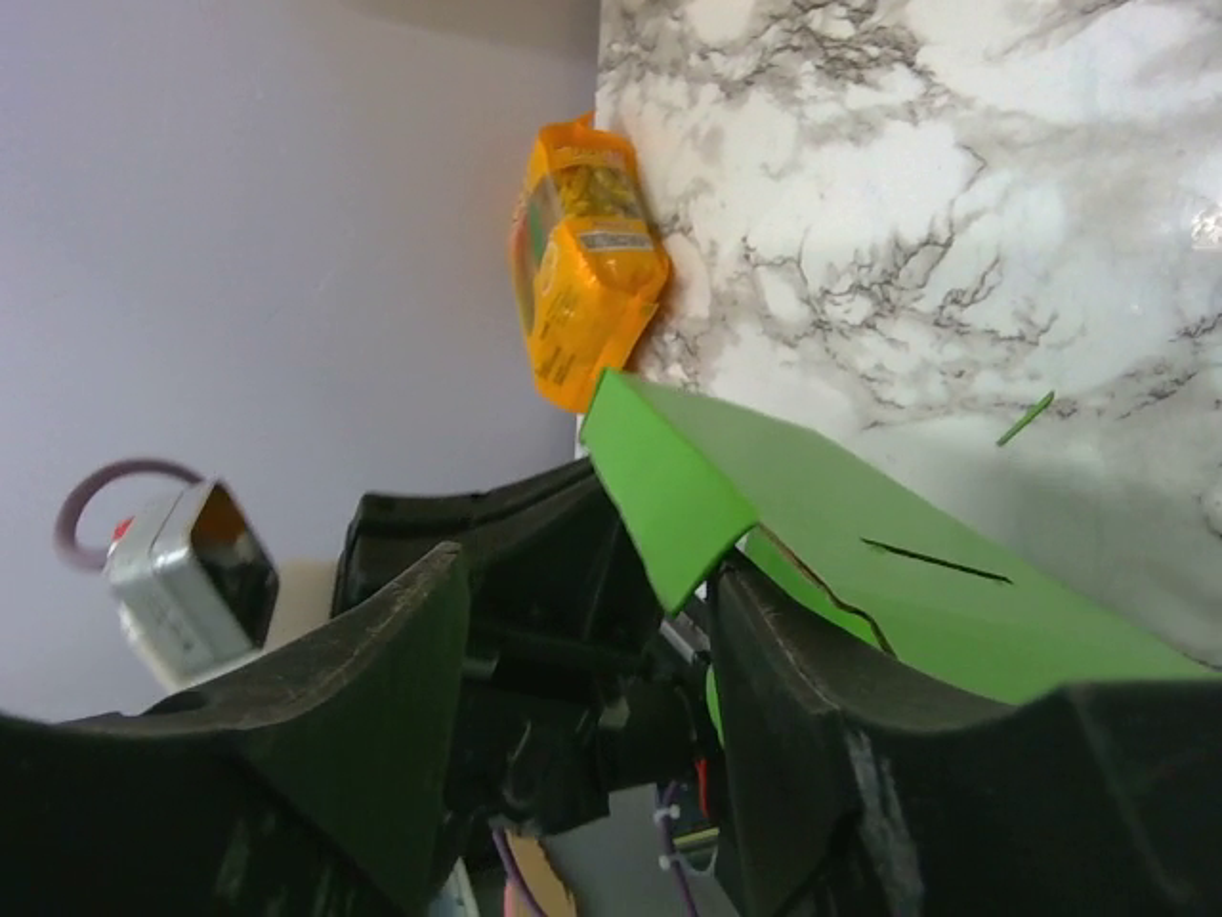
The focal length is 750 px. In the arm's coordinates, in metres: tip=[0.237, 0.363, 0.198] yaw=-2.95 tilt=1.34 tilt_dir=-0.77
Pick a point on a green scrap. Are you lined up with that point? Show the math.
Green scrap: at (1041, 405)
Where the gripper would land if it went straight down: (1167, 535)
Gap right in the image ≈ -0.038 m
Gap up in the image ≈ 0.043 m
Image right, in the arm's axes = (cos(yaw), sin(yaw)) = (cos(-2.95), sin(-2.95)) = (-0.982, -0.190)
Image up, in the arm's axes = (-sin(yaw), cos(yaw)) = (0.190, -0.982)
Move = gap right × image right + gap up × image up = -0.038 × (-0.982, -0.190) + 0.043 × (0.190, -0.982) = (0.045, -0.035) m
Goal = tip + move = (0.237, 0.363) + (0.045, -0.035) = (0.282, 0.328) m
Length of the move = √(0.045² + (-0.035)²) = 0.057 m
Lined up (within 0.02 m)? 0.057 ≥ 0.02, so no
